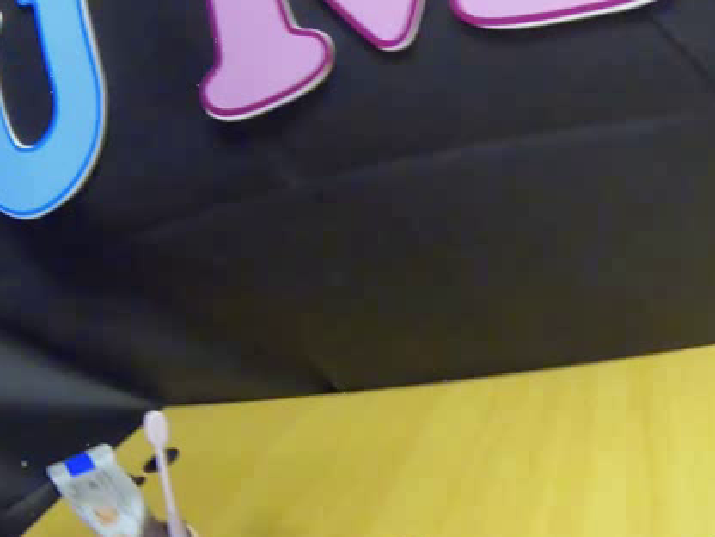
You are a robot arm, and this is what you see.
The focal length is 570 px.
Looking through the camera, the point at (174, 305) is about 59 centimeters away.
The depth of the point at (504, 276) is 43 centimeters.
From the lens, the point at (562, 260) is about 41 centimeters away.
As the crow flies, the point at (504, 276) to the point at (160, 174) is 33 centimeters.
